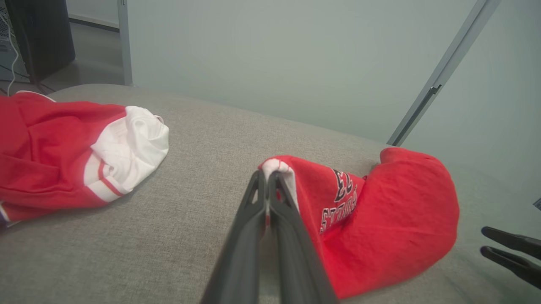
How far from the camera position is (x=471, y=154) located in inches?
33.36

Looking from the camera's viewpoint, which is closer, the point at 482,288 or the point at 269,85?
the point at 482,288

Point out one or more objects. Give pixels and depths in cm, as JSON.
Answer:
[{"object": "jersey", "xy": [63, 156], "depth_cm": 17.2}, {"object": "shorts", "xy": [393, 211], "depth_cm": 19.0}]

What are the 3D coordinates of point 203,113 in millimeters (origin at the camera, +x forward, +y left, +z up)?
(367, 117, 85)

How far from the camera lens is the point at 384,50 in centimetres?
62.8

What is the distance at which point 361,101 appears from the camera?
72.5cm

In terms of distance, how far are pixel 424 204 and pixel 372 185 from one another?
0.052m

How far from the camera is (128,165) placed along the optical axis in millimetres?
192

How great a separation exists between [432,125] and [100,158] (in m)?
0.991

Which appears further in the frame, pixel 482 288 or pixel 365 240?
pixel 482 288

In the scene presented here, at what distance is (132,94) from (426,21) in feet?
2.569

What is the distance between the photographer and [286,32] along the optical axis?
59.8 cm

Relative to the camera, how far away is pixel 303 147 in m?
0.342

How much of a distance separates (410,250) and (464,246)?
150mm

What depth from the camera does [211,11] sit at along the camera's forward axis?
0.565 meters

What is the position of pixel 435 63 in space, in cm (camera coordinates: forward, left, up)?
(64.5, -53.5, 31.7)

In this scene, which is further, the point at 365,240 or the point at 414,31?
the point at 414,31

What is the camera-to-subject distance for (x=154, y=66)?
0.656m
